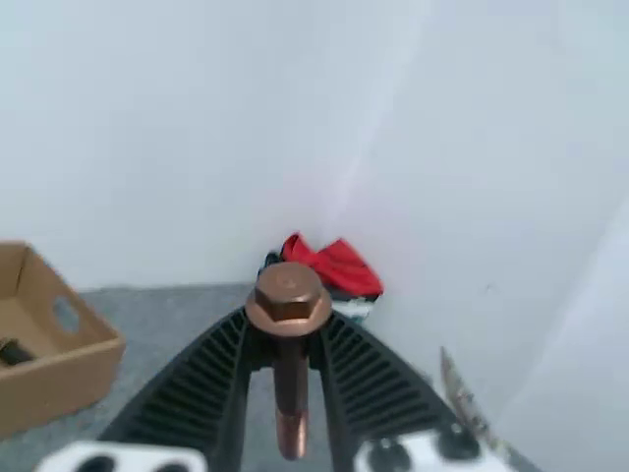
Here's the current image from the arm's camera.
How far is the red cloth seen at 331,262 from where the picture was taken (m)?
0.822
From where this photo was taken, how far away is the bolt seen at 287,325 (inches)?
4.5
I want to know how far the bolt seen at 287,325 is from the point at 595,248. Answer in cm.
62.6
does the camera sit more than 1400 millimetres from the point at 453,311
no
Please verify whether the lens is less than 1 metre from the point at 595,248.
yes
